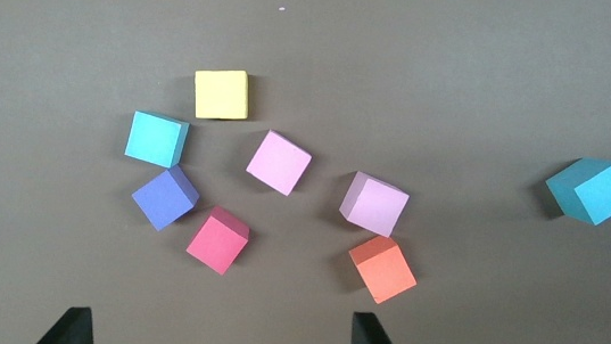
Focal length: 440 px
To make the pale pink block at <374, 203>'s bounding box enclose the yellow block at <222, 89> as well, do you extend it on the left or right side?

Left

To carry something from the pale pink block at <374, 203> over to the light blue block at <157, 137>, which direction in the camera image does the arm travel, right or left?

Left

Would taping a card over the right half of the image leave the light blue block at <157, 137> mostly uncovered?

Yes

